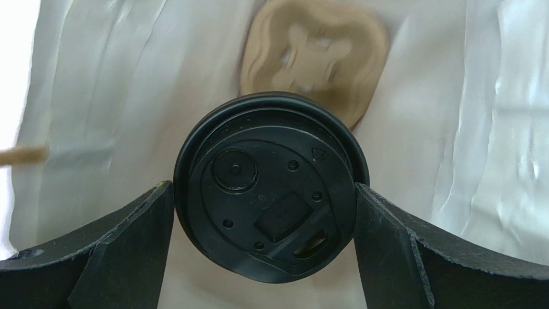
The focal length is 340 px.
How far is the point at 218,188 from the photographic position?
0.450 ft

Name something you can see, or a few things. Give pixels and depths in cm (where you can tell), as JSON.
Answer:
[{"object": "tan cup carrier", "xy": [313, 49]}, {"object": "round black lid", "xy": [271, 188], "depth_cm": 13.8}]

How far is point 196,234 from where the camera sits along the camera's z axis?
143mm

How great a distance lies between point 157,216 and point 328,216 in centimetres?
6.7

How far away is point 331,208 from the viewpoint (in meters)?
0.139

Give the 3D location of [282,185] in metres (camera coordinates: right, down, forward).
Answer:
(0.003, 0.013, 0.138)

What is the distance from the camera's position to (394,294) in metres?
0.102

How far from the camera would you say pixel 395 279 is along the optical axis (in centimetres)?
10.2

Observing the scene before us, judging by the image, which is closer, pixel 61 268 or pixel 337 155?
pixel 61 268

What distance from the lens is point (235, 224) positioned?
142 millimetres

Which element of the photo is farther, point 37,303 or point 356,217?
point 356,217

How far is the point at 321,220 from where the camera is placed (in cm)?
14.0

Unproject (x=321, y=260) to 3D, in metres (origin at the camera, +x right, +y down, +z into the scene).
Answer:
(0.020, 0.045, 0.144)

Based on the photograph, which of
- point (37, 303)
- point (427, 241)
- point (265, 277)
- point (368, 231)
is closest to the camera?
point (37, 303)

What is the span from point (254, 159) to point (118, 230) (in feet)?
0.194

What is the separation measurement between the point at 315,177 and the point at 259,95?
4.0 cm

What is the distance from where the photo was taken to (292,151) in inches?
5.29

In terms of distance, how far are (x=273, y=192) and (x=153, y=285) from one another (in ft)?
0.184
